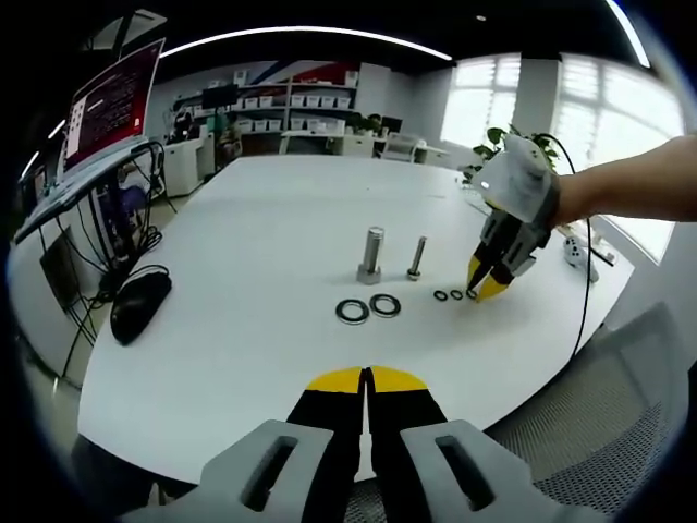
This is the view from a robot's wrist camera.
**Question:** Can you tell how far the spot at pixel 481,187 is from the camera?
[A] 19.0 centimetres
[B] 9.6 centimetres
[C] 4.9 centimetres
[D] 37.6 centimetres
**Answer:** [A] 19.0 centimetres

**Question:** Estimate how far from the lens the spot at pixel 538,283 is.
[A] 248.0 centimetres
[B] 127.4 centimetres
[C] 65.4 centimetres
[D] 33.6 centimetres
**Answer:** [D] 33.6 centimetres

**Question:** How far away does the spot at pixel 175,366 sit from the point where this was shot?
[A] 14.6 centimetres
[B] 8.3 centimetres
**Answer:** [A] 14.6 centimetres

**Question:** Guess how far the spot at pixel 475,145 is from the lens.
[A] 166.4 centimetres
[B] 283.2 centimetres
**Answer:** [B] 283.2 centimetres

